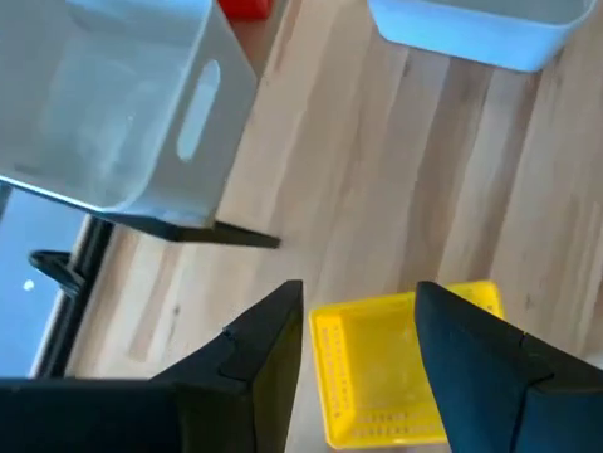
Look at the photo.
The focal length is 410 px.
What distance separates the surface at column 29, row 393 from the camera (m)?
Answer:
0.036 m
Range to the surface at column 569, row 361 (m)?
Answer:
0.062 m
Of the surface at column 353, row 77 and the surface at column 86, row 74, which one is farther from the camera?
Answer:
The surface at column 353, row 77
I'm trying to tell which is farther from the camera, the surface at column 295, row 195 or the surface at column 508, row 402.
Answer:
The surface at column 295, row 195
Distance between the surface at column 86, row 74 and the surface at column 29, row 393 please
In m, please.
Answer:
0.361 m
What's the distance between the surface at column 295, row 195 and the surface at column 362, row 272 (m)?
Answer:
0.106 m
